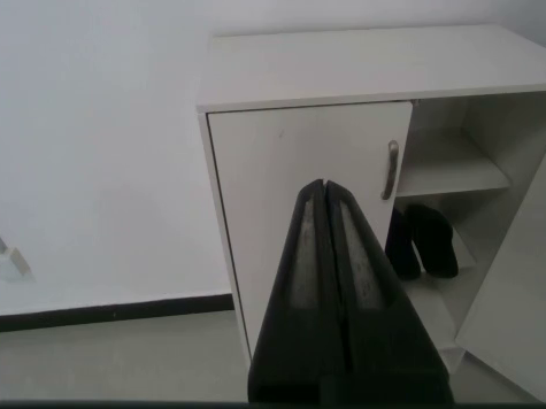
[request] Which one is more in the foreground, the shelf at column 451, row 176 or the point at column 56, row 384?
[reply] the shelf at column 451, row 176
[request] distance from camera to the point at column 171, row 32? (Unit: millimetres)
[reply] roughly 649 millimetres
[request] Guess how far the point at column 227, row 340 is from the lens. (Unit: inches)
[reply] roughly 41.5 inches
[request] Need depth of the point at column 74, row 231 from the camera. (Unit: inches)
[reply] roughly 35.4 inches
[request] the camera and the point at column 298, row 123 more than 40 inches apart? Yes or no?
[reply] no
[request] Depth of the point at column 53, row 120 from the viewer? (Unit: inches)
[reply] roughly 28.7 inches
